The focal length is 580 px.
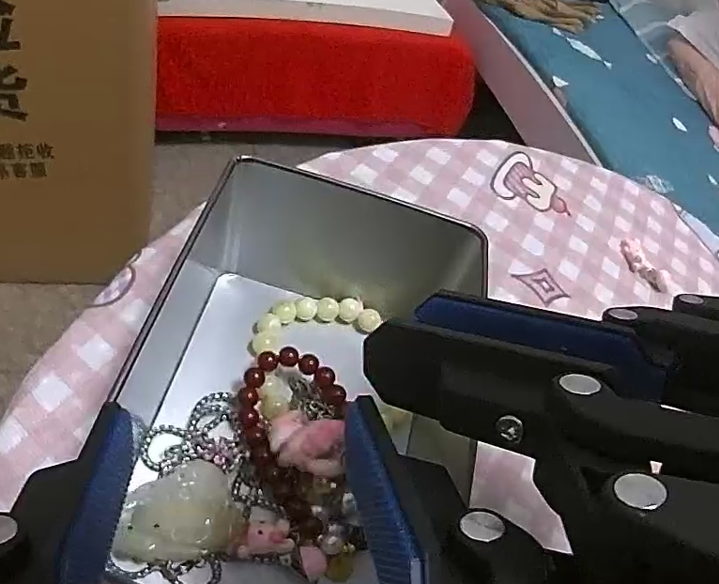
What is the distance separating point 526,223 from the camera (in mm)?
320

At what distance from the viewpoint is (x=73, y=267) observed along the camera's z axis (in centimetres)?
98.5

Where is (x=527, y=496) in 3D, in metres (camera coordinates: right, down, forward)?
(0.071, 0.081, 0.220)

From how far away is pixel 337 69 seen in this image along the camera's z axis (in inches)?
47.56

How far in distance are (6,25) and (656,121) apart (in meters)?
1.254

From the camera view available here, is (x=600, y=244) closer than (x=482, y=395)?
No

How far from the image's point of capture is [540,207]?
334 millimetres

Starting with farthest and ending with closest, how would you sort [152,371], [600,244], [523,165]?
[523,165]
[600,244]
[152,371]

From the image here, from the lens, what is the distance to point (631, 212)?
362 mm

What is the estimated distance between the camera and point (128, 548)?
0.534 feet

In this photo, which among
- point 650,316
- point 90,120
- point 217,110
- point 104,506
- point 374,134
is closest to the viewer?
point 104,506

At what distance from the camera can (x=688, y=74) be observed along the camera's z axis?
133.6 cm

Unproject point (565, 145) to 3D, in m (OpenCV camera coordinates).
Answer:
(0.419, -0.282, 1.078)

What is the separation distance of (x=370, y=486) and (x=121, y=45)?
0.751 m

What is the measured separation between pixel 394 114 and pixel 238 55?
41.2 centimetres

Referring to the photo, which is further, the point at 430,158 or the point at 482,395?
the point at 430,158

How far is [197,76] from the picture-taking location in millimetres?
1125

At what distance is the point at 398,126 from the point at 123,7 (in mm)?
849

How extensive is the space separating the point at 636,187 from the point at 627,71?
1.105 meters

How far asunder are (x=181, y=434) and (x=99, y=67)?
2.228 feet

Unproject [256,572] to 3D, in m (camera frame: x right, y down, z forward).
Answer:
(-0.030, 0.093, 0.175)

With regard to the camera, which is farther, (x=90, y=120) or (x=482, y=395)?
(x=90, y=120)

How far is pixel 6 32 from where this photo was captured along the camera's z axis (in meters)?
0.599
